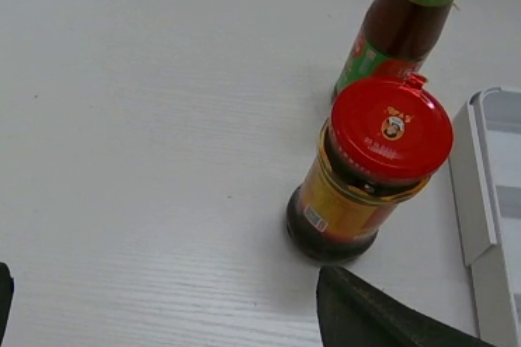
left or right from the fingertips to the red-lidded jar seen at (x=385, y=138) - Right
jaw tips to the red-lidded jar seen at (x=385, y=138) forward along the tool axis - 5 inches
